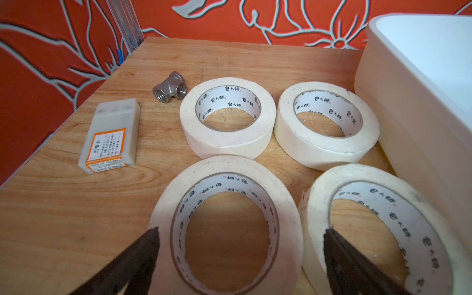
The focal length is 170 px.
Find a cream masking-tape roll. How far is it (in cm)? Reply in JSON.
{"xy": [222, 173], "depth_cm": 15.0}
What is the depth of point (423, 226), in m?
0.13
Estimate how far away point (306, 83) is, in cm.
23.3
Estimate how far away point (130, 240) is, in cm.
14.5
